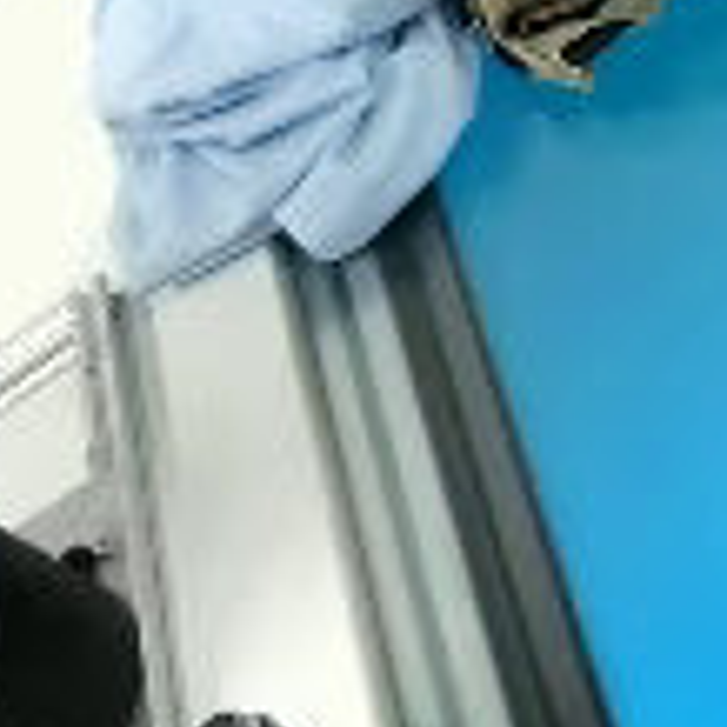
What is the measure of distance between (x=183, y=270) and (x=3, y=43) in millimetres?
331

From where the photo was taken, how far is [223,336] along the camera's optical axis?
0.655m

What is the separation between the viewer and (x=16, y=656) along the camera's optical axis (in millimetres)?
500

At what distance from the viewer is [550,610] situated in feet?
1.594

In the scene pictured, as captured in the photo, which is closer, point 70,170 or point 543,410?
point 543,410

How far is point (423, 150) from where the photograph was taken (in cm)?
63.7

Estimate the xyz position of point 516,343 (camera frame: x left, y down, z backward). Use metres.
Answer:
(-0.055, -0.007, -0.564)

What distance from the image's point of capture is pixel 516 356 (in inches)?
22.07

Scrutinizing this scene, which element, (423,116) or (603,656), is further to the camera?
(423,116)

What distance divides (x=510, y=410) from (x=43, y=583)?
17.6cm

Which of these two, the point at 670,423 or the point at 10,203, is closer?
the point at 670,423

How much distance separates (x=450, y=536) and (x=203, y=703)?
109mm

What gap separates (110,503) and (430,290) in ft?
0.501

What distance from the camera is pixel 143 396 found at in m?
0.666

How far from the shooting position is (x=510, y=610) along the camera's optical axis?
0.495m

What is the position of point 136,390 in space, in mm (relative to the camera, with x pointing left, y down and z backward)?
(99, 11, -670)

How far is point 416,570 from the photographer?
1.735 feet

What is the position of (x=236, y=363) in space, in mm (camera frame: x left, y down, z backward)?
(53, 0, -640)

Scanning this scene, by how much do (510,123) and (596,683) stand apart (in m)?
0.255

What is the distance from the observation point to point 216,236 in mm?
663

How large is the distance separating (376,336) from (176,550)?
115 mm
